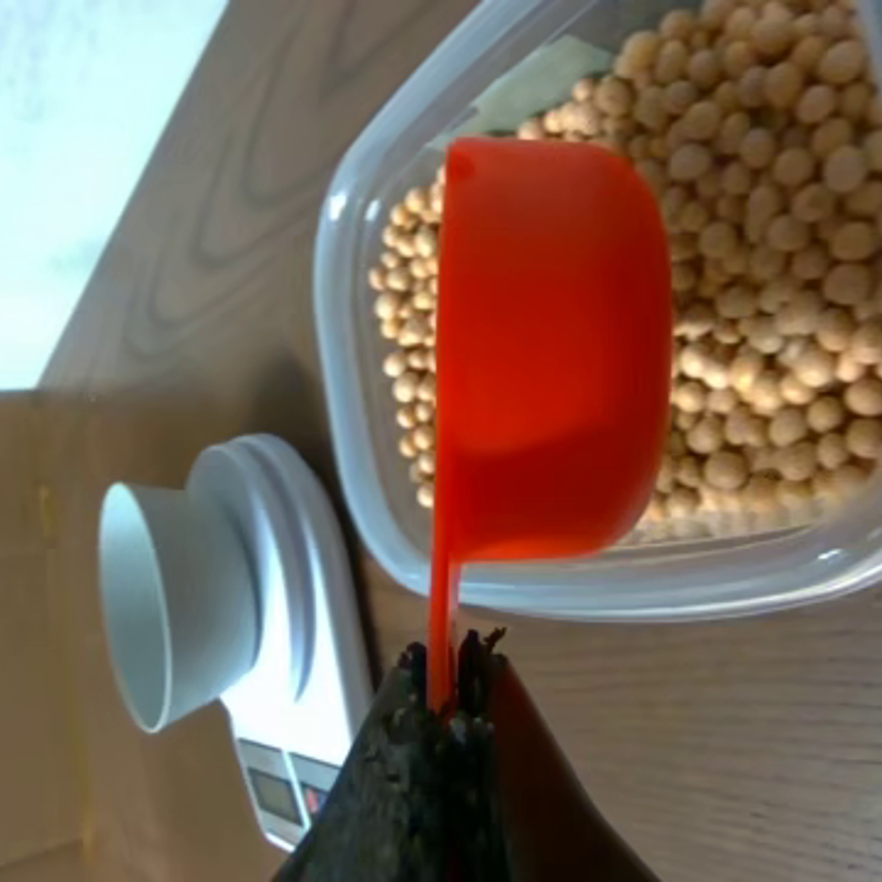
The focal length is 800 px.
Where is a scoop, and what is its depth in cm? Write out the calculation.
Location: (552, 307)
Edge pixels: (436, 422), (664, 427)
Span in the image = sqrt((664 - 436)^2 + (427 - 422)^2) = 228 px
Physical span: about 2.9 cm
Depth = focal length * physical span / span in the image = 800 * 2.9 / 228 = 10.2 cm
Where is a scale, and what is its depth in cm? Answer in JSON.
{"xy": [297, 701], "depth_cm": 38.1}
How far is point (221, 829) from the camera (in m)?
0.574
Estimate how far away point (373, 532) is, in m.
0.210
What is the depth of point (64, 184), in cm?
59.8
